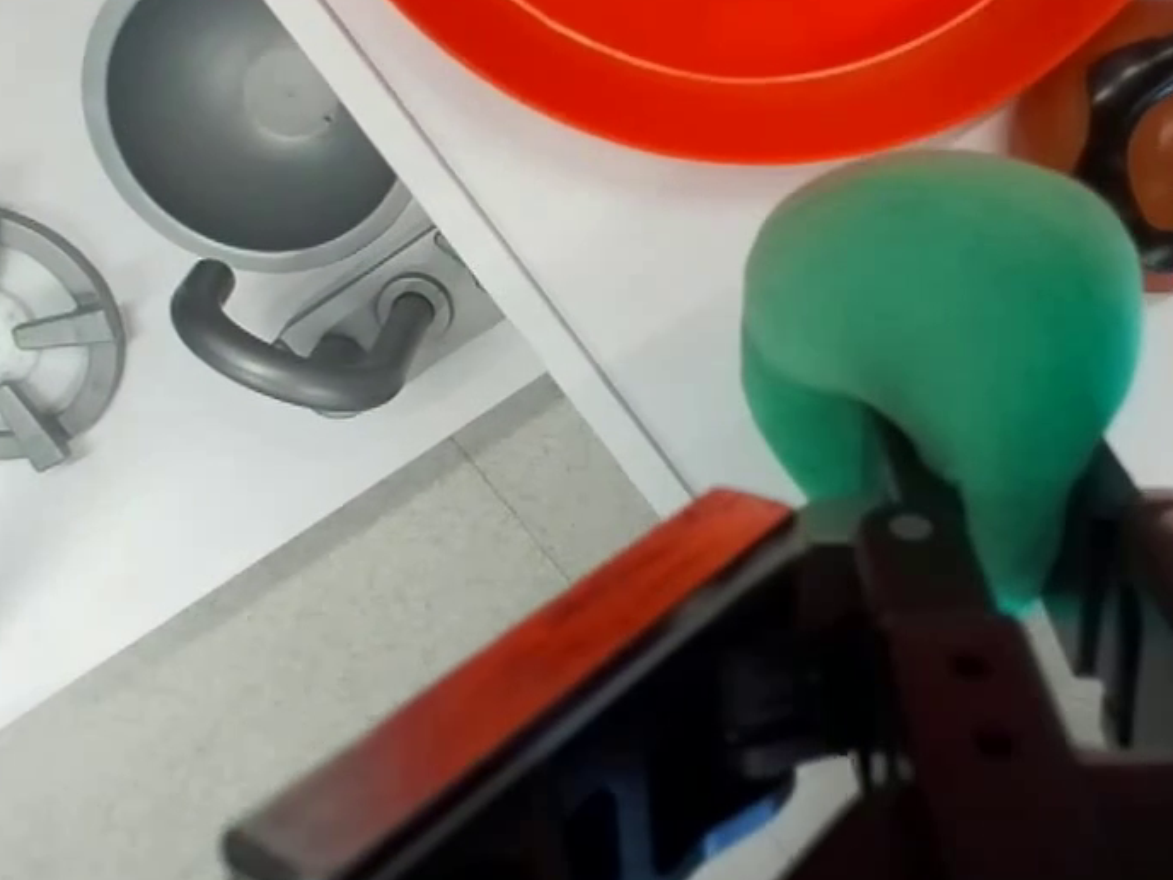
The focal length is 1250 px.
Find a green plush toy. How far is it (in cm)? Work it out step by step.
Position in the image: (943, 280)
Opposite edges: (748, 267), (1105, 425)
Apparent size = √((1105 − 748)² + (425 − 267)²) = 390 px
Physical size ≈ 5.1 cm
Distance from the camera = focal length × physical size ÷ apparent size = 1250 × 5.1 ÷ 390 = 16.3 cm
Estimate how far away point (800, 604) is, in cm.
11.8
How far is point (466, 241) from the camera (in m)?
0.26
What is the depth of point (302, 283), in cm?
63.6
